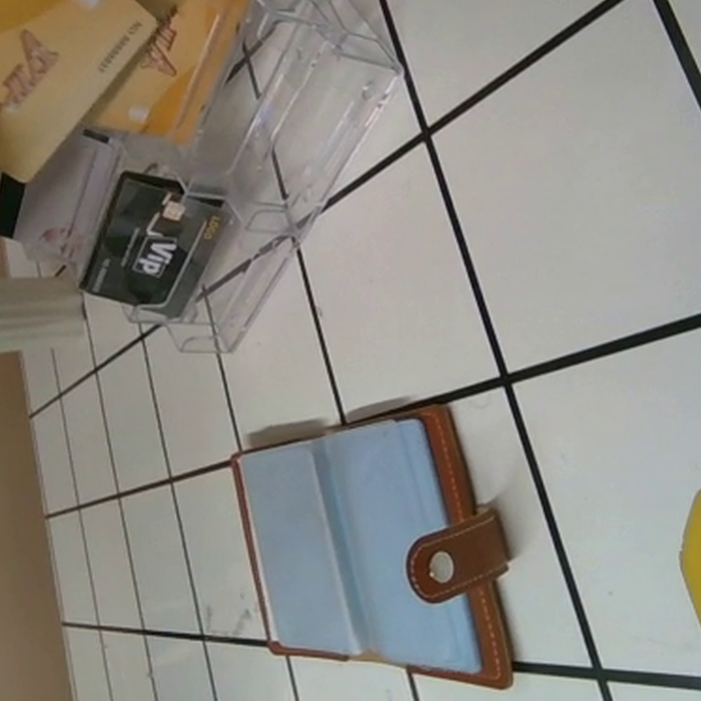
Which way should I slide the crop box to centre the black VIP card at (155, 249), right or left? Left
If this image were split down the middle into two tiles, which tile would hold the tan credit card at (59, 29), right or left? Left
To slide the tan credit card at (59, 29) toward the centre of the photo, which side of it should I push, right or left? Left
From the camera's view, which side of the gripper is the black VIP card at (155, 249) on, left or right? Left
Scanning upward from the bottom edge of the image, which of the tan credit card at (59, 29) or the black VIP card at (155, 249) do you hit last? The tan credit card
